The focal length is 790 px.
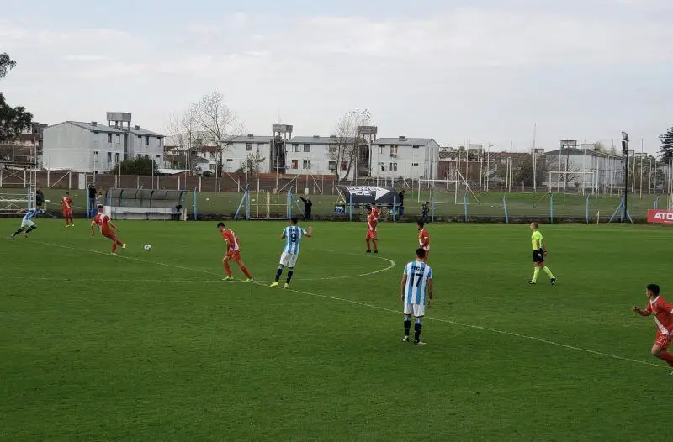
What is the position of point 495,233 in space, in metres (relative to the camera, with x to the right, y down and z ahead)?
(11.13, 0.85, 55.00)

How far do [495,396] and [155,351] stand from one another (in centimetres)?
675

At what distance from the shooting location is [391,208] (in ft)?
232

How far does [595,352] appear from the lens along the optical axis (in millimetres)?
16312

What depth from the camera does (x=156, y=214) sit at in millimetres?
63562

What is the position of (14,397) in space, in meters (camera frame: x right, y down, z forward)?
(-4.97, 2.72, 12.16)

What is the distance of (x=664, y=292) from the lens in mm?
25922

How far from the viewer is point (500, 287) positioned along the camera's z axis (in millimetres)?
26188

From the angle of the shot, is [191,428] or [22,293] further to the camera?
[22,293]

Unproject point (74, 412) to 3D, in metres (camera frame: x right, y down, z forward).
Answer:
(-3.81, 2.78, 11.46)

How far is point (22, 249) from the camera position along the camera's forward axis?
3528 centimetres

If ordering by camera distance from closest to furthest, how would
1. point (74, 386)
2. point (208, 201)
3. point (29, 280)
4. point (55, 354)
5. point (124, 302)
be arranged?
1. point (74, 386)
2. point (55, 354)
3. point (124, 302)
4. point (29, 280)
5. point (208, 201)

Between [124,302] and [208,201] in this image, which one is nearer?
[124,302]

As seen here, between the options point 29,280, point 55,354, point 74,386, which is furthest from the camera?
point 29,280

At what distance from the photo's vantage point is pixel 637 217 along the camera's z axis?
72.9 meters

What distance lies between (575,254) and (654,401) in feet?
91.0

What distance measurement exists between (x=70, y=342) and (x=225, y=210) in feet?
179

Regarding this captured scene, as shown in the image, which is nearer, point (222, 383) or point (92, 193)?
point (222, 383)

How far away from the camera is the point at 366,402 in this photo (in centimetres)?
1228

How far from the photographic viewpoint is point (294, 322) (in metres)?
19.1

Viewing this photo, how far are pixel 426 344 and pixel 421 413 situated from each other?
16.8ft

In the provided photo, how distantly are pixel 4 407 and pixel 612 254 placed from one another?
3375 centimetres

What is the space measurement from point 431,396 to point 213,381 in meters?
3.67
